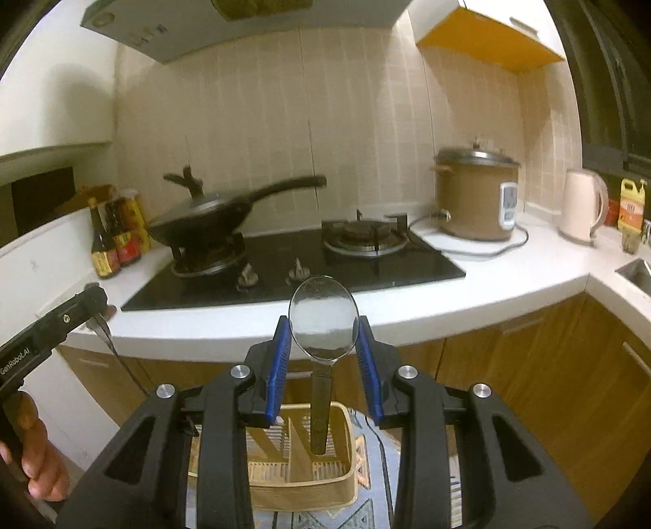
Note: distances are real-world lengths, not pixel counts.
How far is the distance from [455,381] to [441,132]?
0.831 meters

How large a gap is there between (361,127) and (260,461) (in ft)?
3.006

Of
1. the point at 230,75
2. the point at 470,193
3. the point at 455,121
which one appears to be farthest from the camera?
the point at 455,121

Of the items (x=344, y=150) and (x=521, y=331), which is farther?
(x=344, y=150)

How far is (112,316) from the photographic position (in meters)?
0.394

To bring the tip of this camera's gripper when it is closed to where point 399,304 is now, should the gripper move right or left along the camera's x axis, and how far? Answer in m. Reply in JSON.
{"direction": "right", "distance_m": 0.116}

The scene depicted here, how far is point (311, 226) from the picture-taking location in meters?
0.872

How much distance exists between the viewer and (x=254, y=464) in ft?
0.771

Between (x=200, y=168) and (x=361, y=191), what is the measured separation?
0.591 metres

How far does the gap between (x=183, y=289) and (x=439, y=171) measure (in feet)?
2.361

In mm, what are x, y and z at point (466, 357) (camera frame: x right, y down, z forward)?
(281, 183, 414)

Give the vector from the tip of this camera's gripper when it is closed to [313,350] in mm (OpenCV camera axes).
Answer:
(-6, 6, -10)

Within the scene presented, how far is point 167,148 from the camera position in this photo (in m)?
0.735

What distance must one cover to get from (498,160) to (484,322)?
1.351ft

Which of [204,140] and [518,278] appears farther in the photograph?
[204,140]

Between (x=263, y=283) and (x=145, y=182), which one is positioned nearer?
(x=263, y=283)

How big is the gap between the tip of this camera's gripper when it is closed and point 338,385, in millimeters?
322

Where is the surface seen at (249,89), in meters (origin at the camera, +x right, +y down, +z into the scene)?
(-0.258, -0.607, 0.684)

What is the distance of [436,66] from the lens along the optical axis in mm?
659

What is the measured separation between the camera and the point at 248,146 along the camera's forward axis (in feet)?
2.527

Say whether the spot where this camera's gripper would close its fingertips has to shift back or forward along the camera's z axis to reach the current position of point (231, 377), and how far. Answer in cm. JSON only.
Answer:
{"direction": "back", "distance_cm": 5.6}

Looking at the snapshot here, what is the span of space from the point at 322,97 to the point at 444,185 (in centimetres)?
49.9

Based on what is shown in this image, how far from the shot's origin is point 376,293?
16.18 inches

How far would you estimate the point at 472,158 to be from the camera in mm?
504

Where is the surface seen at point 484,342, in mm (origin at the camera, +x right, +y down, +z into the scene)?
(313, 150, 400)

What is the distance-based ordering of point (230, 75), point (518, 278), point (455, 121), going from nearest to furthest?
point (518, 278) → point (230, 75) → point (455, 121)

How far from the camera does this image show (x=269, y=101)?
0.710 meters
